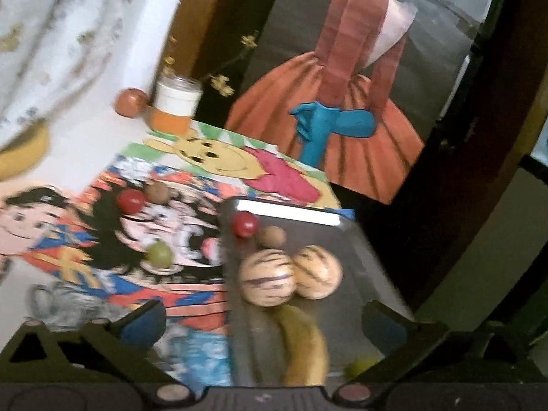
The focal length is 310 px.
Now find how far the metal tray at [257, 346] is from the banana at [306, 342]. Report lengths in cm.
4.1 centimetres.
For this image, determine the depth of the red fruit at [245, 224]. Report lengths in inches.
14.1 inches.
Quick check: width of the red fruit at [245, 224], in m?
0.031 metres.
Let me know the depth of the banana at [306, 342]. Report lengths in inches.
9.0 inches.
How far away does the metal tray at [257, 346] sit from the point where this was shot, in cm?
24.0 centimetres.
